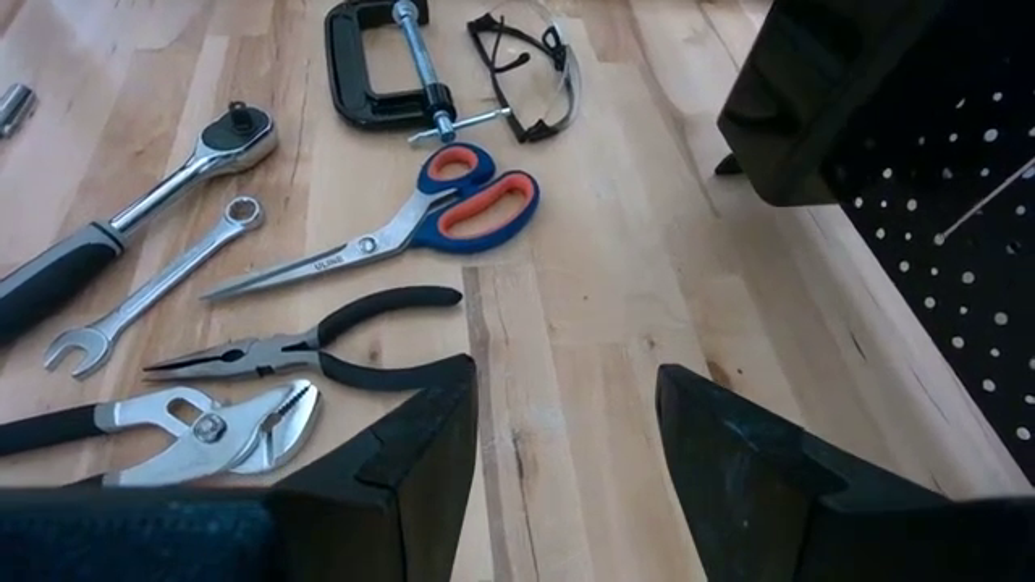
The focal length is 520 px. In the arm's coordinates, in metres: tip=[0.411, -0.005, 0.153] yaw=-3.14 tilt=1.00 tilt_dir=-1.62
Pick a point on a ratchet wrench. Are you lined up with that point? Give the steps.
Ratchet wrench: pixel (235, 144)
Where the gripper would land if lowered vertically: (515, 537)
Offset right in the image ≈ -0.176 m
Offset up in the image ≈ 0.211 m
Image right, in the arm's axes = (cos(yaw), sin(yaw)) = (cos(-3.14), sin(-3.14)) = (-1.000, -0.002)
Image up, in the arm's axes = (-sin(yaw), cos(yaw)) = (0.002, -1.000)
Move = offset right * image right + offset up * image up = -0.176 * (-1.000, -0.002) + 0.211 * (0.002, -1.000) = (0.176, -0.211) m
New position = tip + move = (0.411, -0.005) + (0.176, -0.211) = (0.587, -0.216) m
Length of the move = sqrt(0.176^2 + (-0.211)^2) = 0.275 m
Lined up (within 0.02 m)? 0.275 >= 0.02, so no
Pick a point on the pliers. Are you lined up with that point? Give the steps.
Pliers: pixel (249, 358)
Where the gripper would land if lowered vertically: (515, 537)
Offset right in the image ≈ -0.132 m
Offset up in the image ≈ 0.074 m
Image right, in the arm's axes = (cos(yaw), sin(yaw)) = (cos(-3.14), sin(-3.14)) = (-1.000, -0.002)
Image up, in the arm's axes = (-sin(yaw), cos(yaw)) = (0.002, -1.000)
Move = offset right * image right + offset up * image up = -0.132 * (-1.000, -0.002) + 0.074 * (0.002, -1.000) = (0.132, -0.074) m
New position = tip + move = (0.411, -0.005) + (0.132, -0.074) = (0.543, -0.079) m
Length of the move = sqrt(0.132^2 + (-0.074)^2) = 0.151 m
Lined up (within 0.02 m)? 0.151 >= 0.02, so no
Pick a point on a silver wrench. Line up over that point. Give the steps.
Silver wrench: pixel (91, 338)
Where the gripper would land if lowered vertically: (515, 537)
Offset right in the image ≈ -0.212 m
Offset up in the image ≈ 0.082 m
Image right, in the arm's axes = (cos(yaw), sin(yaw)) = (cos(-3.14), sin(-3.14)) = (-1.000, -0.002)
Image up, in the arm's axes = (-sin(yaw), cos(yaw)) = (0.002, -1.000)
Move = offset right * image right + offset up * image up = -0.212 * (-1.000, -0.002) + 0.082 * (0.002, -1.000) = (0.212, -0.082) m
New position = tip + move = (0.411, -0.005) + (0.212, -0.082) = (0.623, -0.087) m
Length of the move = sqrt(0.212^2 + (-0.082)^2) = 0.227 m
Lined up to begin with (within 0.02 m)? 0.227 >= 0.02, so no
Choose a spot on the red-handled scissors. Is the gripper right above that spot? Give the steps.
Red-handled scissors: pixel (447, 201)
Where the gripper would land if lowered vertically: (515, 537)
Offset right in the image ≈ -0.046 m
Offset up in the image ≈ 0.188 m
Image right, in the arm's axes = (cos(yaw), sin(yaw)) = (cos(-3.14), sin(-3.14)) = (-1.000, -0.002)
Image up, in the arm's axes = (-sin(yaw), cos(yaw)) = (0.002, -1.000)
Move = offset right * image right + offset up * image up = -0.046 * (-1.000, -0.002) + 0.188 * (0.002, -1.000) = (0.046, -0.188) m
New position = tip + move = (0.411, -0.005) + (0.046, -0.188) = (0.457, -0.193) m
Length of the move = sqrt(0.046^2 + (-0.188)^2) = 0.194 m
Lined up (within 0.02 m)? 0.194 >= 0.02, so no
